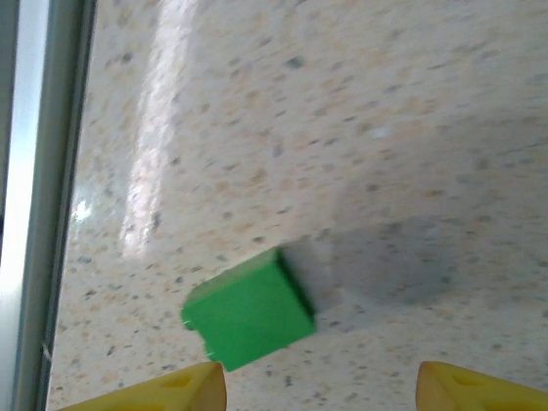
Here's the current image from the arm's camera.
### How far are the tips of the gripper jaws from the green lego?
4.9 centimetres

